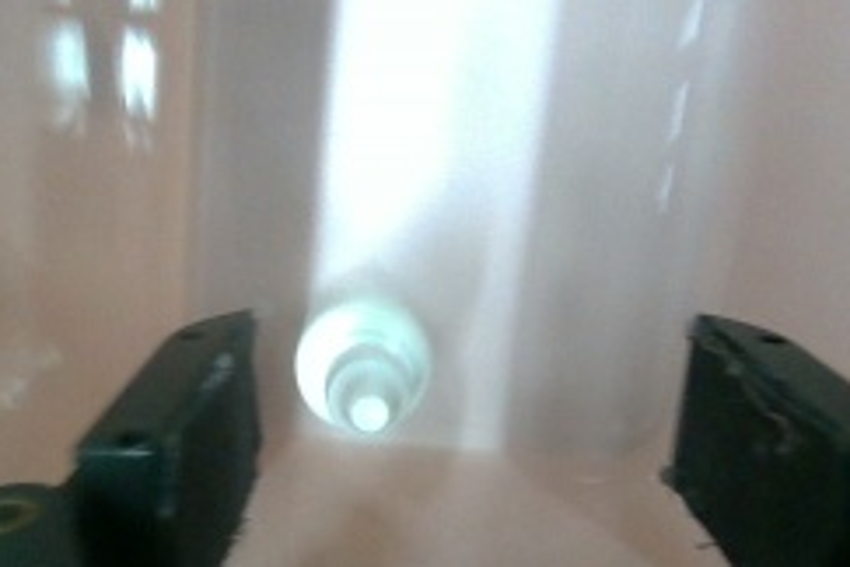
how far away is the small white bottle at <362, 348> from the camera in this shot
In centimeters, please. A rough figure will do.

about 20 cm

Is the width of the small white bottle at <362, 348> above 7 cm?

no

